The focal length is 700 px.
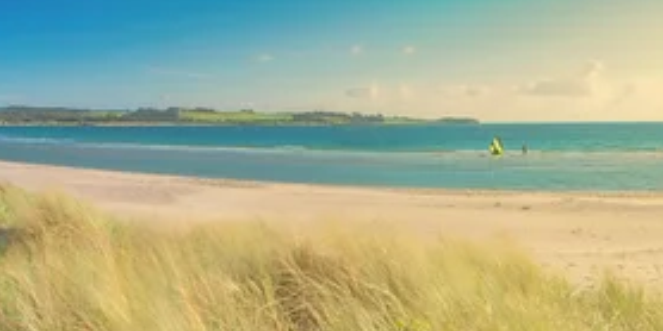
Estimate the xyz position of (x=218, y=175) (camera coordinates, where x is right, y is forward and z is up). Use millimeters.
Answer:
(-5409, 33070, -488)

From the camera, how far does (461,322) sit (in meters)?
4.78

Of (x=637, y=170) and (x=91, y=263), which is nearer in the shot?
(x=91, y=263)

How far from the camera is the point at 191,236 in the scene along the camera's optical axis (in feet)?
24.9

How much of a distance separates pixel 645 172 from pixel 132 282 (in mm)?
36810

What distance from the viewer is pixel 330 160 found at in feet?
148

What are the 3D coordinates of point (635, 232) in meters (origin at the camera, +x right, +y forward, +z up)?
(6.82, 16.36, -1.54)

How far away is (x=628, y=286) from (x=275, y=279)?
3376 millimetres

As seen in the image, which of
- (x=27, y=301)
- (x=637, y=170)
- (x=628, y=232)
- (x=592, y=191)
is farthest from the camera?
(x=637, y=170)

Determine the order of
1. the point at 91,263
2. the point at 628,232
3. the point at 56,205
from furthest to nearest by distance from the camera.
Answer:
the point at 628,232 > the point at 56,205 > the point at 91,263

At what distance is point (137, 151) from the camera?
5369 cm

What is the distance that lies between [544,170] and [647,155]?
18.3 m

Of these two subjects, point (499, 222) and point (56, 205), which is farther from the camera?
point (499, 222)

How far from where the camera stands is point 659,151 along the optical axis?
6015 cm

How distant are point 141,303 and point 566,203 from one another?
64.8 ft

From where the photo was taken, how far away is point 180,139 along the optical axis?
7895 centimetres

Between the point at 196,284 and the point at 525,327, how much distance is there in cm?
224

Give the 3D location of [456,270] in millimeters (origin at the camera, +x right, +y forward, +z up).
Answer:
(1011, 5800, -866)

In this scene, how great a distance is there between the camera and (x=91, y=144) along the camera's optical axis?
65.2 meters

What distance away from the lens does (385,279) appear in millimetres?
5376

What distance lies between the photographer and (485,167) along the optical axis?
40044 mm

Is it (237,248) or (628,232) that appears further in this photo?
(628,232)

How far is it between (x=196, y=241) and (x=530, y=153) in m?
52.4
